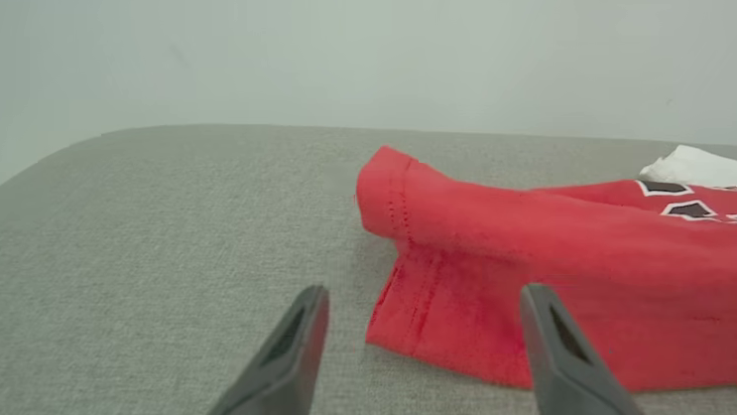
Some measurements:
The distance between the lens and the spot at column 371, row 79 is 57 cm.
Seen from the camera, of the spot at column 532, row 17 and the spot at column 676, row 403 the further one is the spot at column 532, row 17.
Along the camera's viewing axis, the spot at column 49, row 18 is 57 cm out.
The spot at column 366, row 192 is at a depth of 18 cm.
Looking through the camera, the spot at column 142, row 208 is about 30 cm away.
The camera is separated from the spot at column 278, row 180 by 32 cm.
